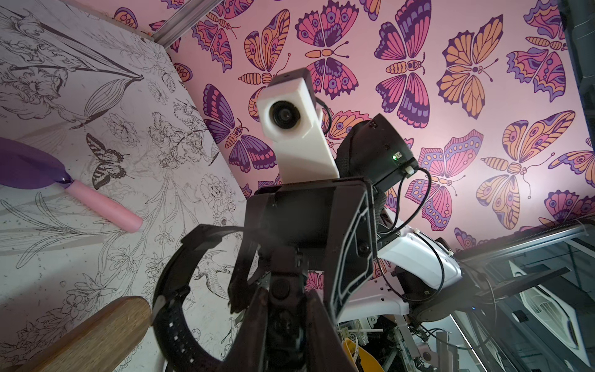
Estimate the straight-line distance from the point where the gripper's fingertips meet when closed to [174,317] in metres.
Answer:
0.065

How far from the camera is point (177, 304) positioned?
0.377 feet

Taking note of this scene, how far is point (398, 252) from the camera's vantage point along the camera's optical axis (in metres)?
0.309

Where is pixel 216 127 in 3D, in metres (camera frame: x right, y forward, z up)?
(-0.245, 0.718, 0.176)

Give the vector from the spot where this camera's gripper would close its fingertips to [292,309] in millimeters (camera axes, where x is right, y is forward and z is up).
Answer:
(1, -19, 7)

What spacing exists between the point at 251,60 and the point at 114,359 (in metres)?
0.675

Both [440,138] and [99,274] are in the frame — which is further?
[440,138]

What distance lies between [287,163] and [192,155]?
46.3cm

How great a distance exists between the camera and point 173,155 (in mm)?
494

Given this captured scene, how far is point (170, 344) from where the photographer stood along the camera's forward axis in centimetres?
10.5

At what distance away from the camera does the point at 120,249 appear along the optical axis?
0.313 m

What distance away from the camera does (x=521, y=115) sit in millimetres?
559

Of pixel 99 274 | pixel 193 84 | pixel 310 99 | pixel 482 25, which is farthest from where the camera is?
pixel 193 84

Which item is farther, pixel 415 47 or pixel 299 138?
pixel 415 47

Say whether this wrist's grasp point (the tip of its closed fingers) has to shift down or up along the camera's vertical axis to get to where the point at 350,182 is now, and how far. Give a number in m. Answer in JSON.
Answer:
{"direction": "up", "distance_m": 0.050}

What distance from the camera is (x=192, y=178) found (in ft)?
1.718

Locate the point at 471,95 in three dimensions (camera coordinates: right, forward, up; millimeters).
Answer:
(503, 567, 222)

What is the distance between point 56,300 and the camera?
0.233 meters

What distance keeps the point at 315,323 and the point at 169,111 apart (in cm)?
61.3

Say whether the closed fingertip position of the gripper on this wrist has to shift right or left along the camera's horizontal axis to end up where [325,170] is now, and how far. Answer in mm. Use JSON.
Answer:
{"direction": "right", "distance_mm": 32}

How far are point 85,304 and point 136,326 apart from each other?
0.299ft

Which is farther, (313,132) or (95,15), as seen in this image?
(95,15)

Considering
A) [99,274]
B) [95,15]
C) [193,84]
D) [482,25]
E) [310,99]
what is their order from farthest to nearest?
[193,84]
[482,25]
[95,15]
[99,274]
[310,99]

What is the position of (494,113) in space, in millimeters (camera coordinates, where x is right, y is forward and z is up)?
(567, 569, 176)

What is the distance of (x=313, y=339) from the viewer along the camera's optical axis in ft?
0.214

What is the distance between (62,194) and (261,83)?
1.742ft

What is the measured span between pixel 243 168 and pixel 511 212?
85.4 centimetres
